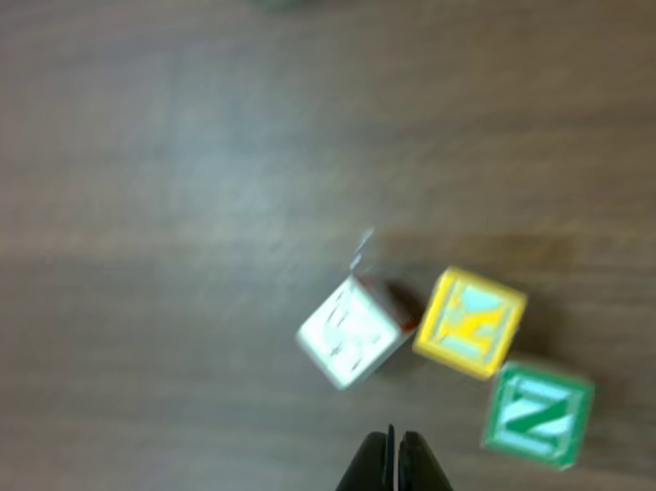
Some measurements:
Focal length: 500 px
(1) Tell me how wide the yellow cube at (476,307) is. Report lengths in metres. Round it. Tell me briefly.
Solution: That'd be about 0.03 m.
(2) 0.066 m: is the green-faced cube at (543,398) wider than that? (yes/no)
Solution: No.
